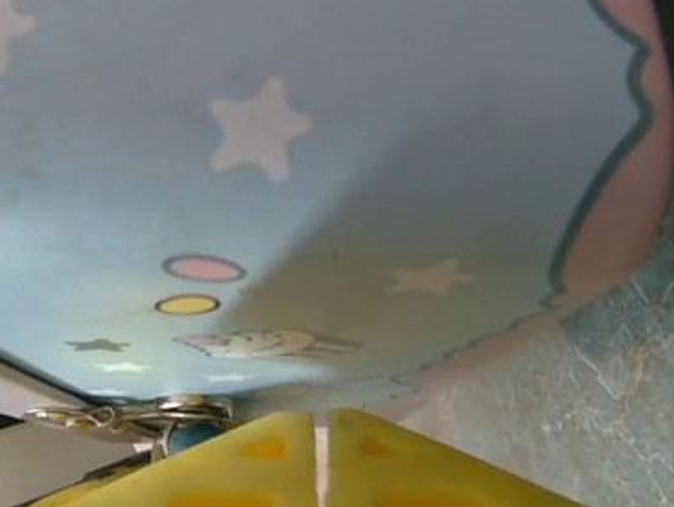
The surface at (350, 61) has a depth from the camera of 5.4 centimeters.
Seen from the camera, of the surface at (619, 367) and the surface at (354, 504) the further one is the surface at (619, 367).
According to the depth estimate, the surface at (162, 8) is 5.3 centimeters from the camera.
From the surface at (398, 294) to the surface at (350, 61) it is 2.4 centimeters.
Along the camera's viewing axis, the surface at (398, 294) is 6.9 centimeters out.
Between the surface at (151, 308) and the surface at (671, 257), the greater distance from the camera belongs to the surface at (671, 257).
